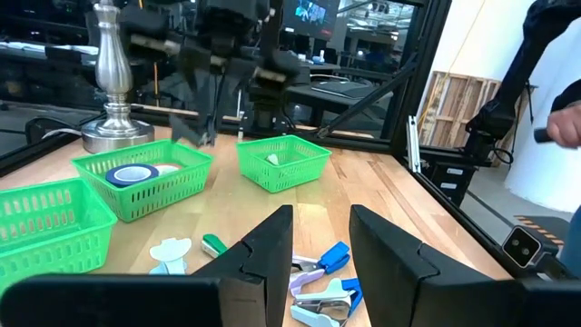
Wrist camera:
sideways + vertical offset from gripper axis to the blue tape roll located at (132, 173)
233 millimetres to the left, 91 millimetres down
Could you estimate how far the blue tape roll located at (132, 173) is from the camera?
Around 404 millimetres
